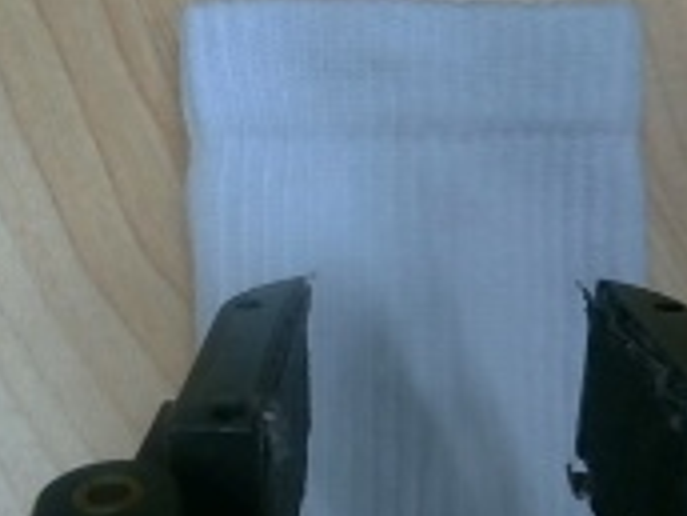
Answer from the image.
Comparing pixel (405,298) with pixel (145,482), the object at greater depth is pixel (405,298).
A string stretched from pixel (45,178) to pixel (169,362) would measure 0.033 meters.
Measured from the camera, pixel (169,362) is 0.130 meters away.
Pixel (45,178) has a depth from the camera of 0.133 meters.
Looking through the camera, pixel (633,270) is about 0.140 meters away.
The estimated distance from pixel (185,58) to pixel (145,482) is 0.083 meters.
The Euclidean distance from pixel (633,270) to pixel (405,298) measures 0.038 meters.
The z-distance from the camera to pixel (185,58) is 0.137 meters.
